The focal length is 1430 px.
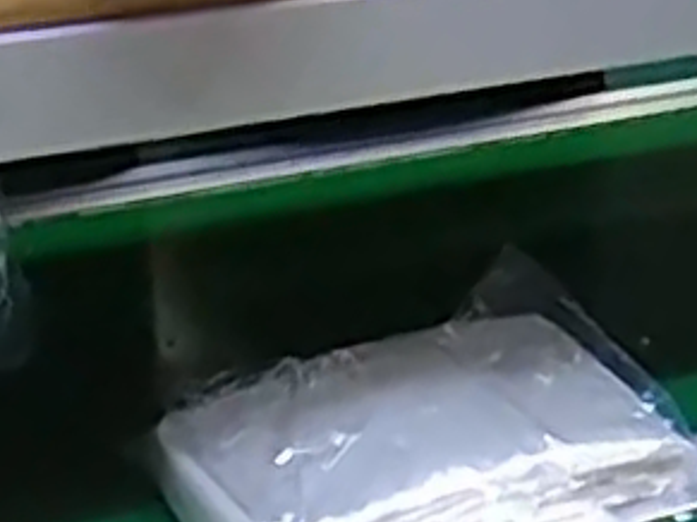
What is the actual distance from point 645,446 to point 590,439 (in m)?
0.024

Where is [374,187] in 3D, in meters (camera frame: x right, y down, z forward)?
(0.015, -0.041, 0.798)

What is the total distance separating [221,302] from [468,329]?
0.595ft

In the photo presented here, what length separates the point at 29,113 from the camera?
0.440 meters

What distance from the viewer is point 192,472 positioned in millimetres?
545

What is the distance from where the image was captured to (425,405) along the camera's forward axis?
551mm

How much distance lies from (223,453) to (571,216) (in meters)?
0.334

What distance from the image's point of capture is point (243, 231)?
747 millimetres

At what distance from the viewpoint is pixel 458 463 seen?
52.5 cm

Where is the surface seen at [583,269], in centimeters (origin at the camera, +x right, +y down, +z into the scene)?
(13.7, 0.5, 82.5)

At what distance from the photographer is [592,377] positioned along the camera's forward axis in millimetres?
592

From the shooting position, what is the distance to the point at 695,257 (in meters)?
0.823

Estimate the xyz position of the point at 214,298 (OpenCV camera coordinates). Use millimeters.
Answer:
(-69, 19, 753)

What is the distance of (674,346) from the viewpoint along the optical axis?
85.0cm

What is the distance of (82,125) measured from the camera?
1.467 feet

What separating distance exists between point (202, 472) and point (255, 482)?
0.034 meters
